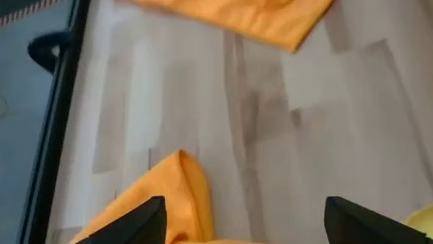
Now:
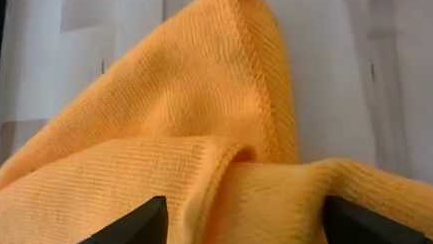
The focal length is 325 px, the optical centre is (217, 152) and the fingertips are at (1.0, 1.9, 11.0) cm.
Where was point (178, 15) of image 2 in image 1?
[153, 169]
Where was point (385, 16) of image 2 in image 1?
[252, 162]
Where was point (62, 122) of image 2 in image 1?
[94, 227]
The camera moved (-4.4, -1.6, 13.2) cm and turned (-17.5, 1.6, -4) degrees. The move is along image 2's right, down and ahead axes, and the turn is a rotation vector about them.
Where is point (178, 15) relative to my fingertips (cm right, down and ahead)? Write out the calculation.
Same point in image 1: (153, 169)
Lens distortion: small
Without the rotation = (153, 169) rotated by (17.5, -1.6, 4) degrees = (144, 63)
Shift in y = 63 - 15 = 48 px
Pixels from centre = 63 - 152 = -89 px
Depth = (focal length · move down - pixels from centre · move ahead) / shift = (325 · (-1.6) - (-89) · 13.2) / 48 = (-520 - (-1174.8)) / 48 = 654.8 / 48 = 13.6 cm
Right of the camera = (x - centre x) · depth / focal length = (178 - 217) · 13.6 / 325 = -1.6 cm
Down from the camera = (y - centre y) · depth / focal length = (15 - 152) · 13.6 / 325 = -5.7 cm
Offset = (right, down, depth) - fingertips = (-1.6, -5.7, 13.6) - (1.0, 1.9, 11.0) = (-2.6, -7.6, 2.6) cm
Between the fingers? no
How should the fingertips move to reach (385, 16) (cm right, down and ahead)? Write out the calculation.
Same point in image 1: (252, 162)
Lens distortion: small
Without the rotation = (252, 162) rotated by (17.5, -1.6, 4) degrees = (247, 63)
Shift in x = 247 - 385 = -138 px
Pixels from centre = 247 - 217 = 30 px
Depth = (focal length · move right - pixels from centre · move ahead) / shift = (325 · (-4.4) - 30 · 13.2) / (-138) = (-1430 - 396) / (-138) = -1826 / (-138) = 13.2 cm
Right of the camera = (x - centre x) · depth / focal length = (385 - 217) · 13.2 / 325 = 6.8 cm
Down from the camera = (y - centre y) · depth / focal length = (16 - 152) · 13.2 / 325 = -5.5 cm
Offset = (right, down, depth) - fingertips = (6.8, -5.5, 13.2) - (1.0, 1.9, 11.0) = (5.8, -7.4, 2.2) cm
Between the fingers? no
